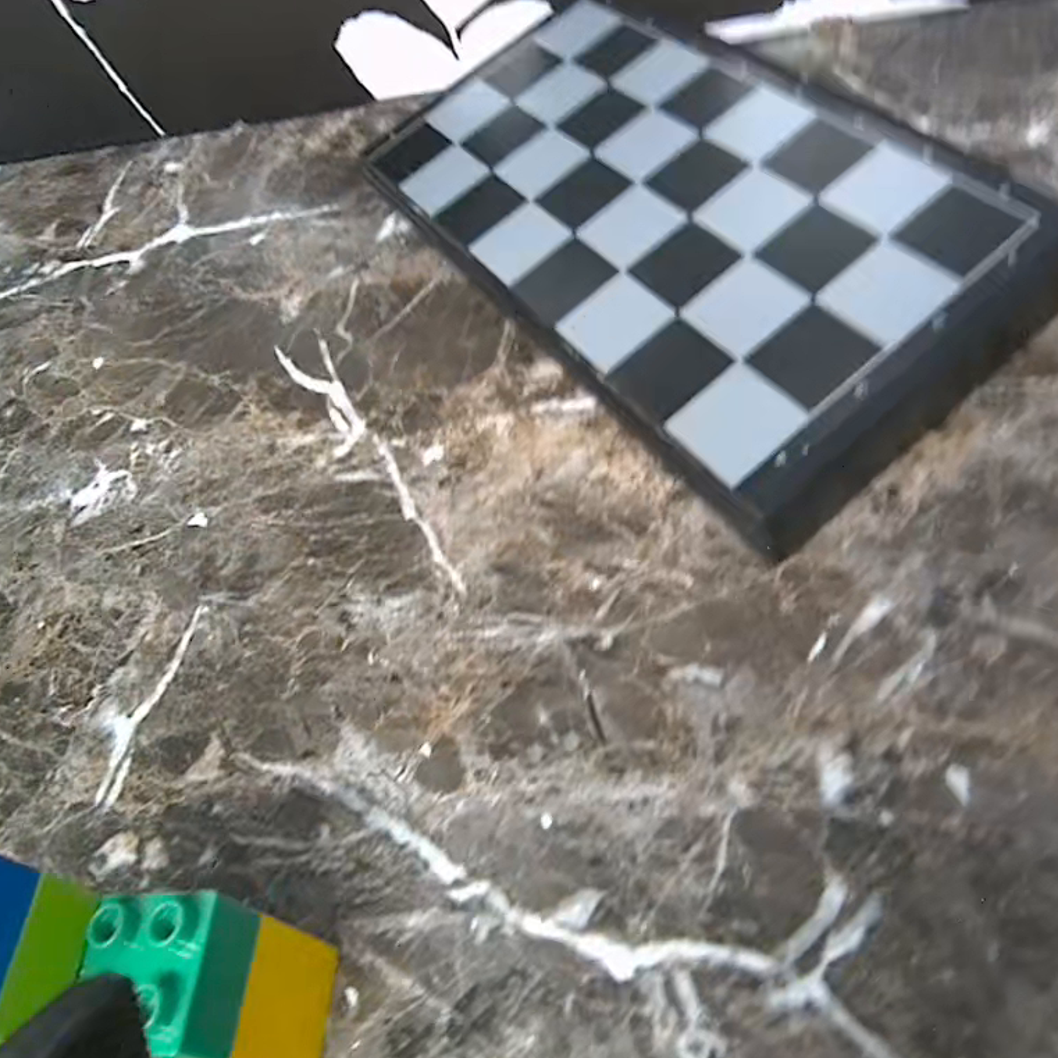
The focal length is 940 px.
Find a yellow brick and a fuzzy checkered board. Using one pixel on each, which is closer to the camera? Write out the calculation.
Yellow brick: pixel (296, 962), depth: about 24.3 cm
Fuzzy checkered board: pixel (761, 262), depth: about 32.0 cm
Depths: 24.3 < 32.0
Closer to the camera: yellow brick
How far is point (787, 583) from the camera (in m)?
0.284
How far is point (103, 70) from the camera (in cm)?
59.2
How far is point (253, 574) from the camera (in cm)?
35.1
